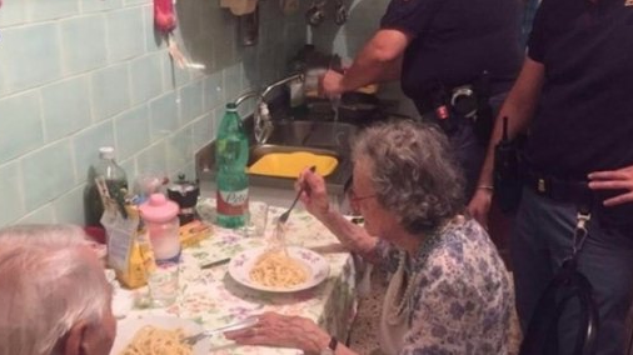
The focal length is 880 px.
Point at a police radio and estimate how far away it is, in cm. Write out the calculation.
Location: (507, 173)
Opposite edges: (504, 116), (508, 213)
Apparent size = √((508 − 504)² + (213 − 116)²) = 97 px
Real size ≈ 26.7 cm
Depth = focal length × real size ÷ apparent size = 880 × 26.7 ÷ 97 = 242.2 cm
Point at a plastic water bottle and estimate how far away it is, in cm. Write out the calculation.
Location: (232, 170)
Opposite edges: (232, 103), (232, 226)
Apparent size = 226 − 103 = 123 px
Real size ≈ 31.8 cm
Depth = focal length × real size ÷ apparent size = 880 × 31.8 ÷ 123 = 227.5 cm
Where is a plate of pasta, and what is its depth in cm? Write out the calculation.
Location: (279, 269)
Opposite edges: (229, 269), (328, 269)
Apparent size = 328 − 229 = 99 px
Real size ≈ 22.5 cm
Depth = focal length × real size ÷ apparent size = 880 × 22.5 ÷ 99 = 200.0 cm
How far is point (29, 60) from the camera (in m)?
1.88
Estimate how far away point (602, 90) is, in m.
2.11
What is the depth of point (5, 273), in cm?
137.6
